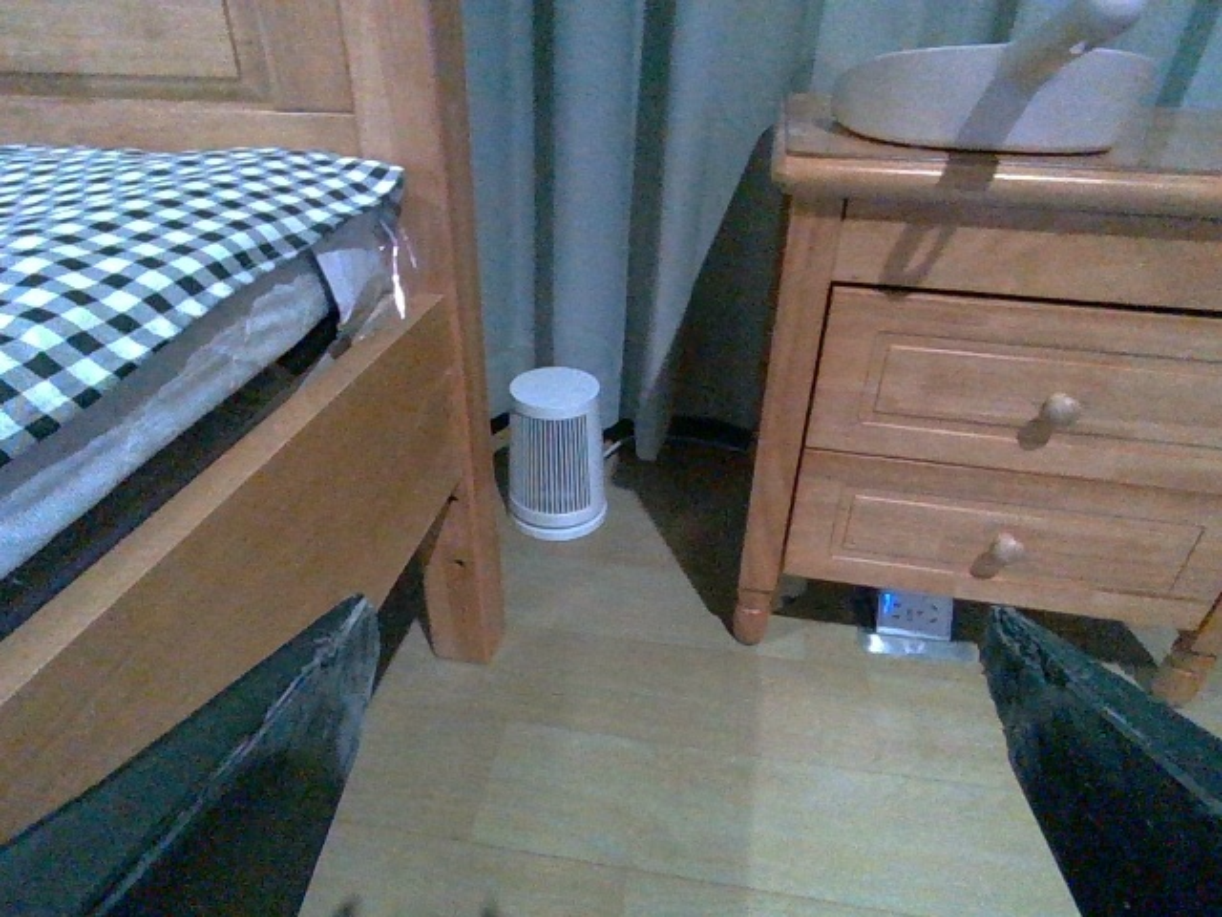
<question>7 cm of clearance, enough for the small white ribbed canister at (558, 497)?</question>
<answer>No.</answer>
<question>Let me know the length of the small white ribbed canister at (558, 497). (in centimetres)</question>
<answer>Approx. 21.8 cm.</answer>
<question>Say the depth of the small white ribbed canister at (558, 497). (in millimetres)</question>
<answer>Approx. 952 mm.</answer>
